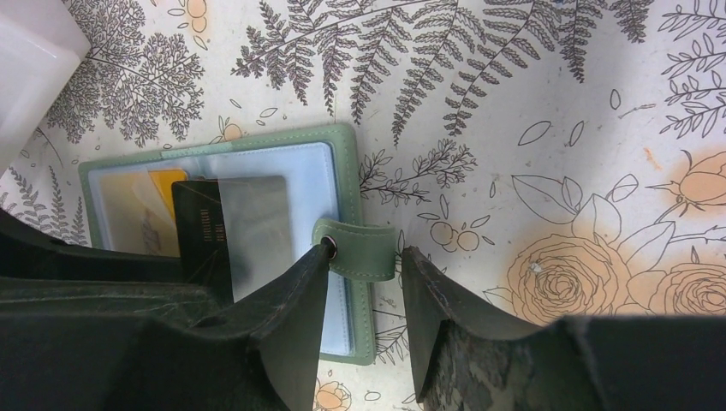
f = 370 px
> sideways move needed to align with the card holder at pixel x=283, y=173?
Left 3.4 centimetres.
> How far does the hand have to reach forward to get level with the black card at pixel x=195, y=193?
About 3.0 centimetres.
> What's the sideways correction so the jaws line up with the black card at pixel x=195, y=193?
Left 7.6 centimetres.
